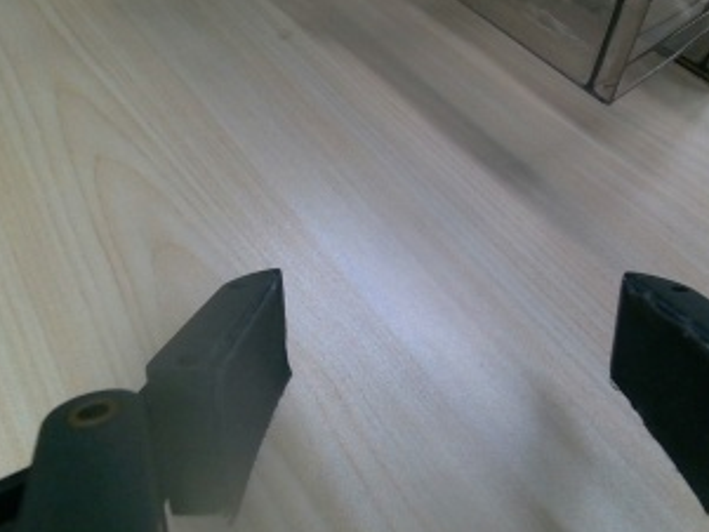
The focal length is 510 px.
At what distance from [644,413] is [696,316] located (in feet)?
0.07

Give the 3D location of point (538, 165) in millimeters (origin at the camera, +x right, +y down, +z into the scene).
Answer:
(58, -32, 158)

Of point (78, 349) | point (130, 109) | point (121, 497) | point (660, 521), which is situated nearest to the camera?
point (121, 497)

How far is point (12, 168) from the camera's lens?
6.80 inches

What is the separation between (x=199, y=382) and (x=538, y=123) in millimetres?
143

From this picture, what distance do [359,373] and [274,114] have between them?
9.7 cm

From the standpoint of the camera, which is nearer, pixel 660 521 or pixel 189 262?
pixel 660 521

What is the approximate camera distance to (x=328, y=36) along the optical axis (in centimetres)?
19.7

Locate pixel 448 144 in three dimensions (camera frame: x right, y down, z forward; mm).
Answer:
(31, -39, 165)

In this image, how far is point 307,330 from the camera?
5.33 inches

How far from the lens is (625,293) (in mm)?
87

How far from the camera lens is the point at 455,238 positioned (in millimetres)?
146

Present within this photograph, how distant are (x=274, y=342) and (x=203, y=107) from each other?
0.387 ft

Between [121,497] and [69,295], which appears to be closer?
[121,497]

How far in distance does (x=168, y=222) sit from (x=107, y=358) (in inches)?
1.70

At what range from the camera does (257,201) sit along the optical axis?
15.9cm

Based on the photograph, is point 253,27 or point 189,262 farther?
point 253,27

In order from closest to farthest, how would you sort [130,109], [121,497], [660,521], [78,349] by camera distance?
[121,497] → [660,521] → [78,349] → [130,109]

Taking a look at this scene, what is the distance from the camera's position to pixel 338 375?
0.13 metres

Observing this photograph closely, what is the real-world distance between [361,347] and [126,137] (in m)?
0.11

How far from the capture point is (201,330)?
0.08 meters

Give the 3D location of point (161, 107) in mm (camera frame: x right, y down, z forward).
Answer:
(-66, -55, 183)

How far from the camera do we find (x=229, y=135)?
17.4 cm
